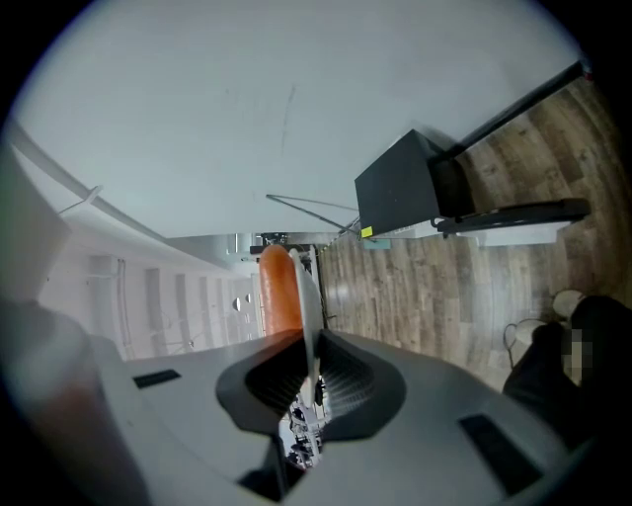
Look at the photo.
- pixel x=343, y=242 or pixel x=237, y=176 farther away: pixel x=343, y=242
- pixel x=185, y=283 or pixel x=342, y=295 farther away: pixel x=185, y=283
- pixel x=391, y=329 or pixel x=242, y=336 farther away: pixel x=242, y=336
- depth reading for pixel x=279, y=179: 0.77 m
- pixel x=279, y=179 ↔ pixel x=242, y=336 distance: 6.70 m
